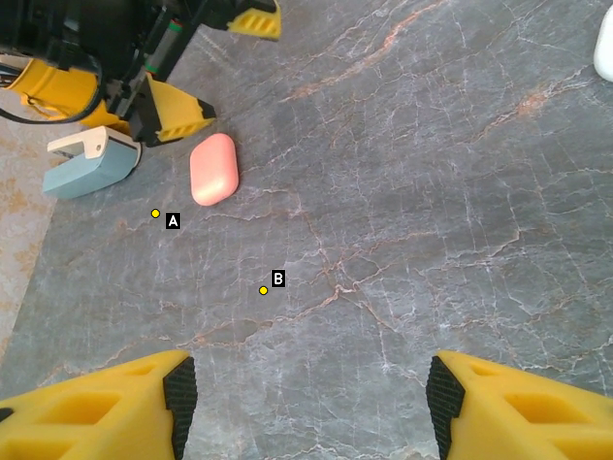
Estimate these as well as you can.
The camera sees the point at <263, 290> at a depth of 27 cm.
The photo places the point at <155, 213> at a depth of 37 cm.
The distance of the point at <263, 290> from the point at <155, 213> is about 16 cm.
